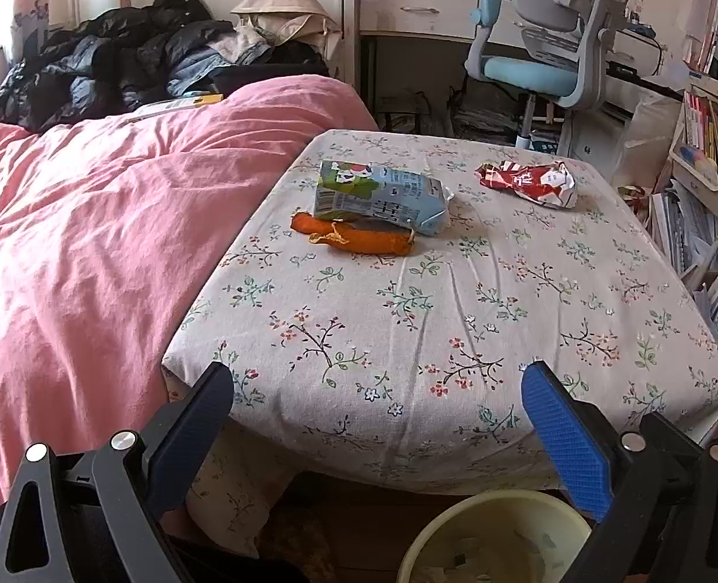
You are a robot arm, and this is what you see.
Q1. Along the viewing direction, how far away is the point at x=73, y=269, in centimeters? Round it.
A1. Approximately 25 centimeters.

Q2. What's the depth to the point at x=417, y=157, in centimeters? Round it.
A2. Estimated at 50 centimeters.

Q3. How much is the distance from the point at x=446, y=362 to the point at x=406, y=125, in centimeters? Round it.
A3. Close to 140 centimeters.

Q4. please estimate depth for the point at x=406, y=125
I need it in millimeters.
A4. That's 1409 millimeters.

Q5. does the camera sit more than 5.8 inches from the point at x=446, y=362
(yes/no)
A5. Yes

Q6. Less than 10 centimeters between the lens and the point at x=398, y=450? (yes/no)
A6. No

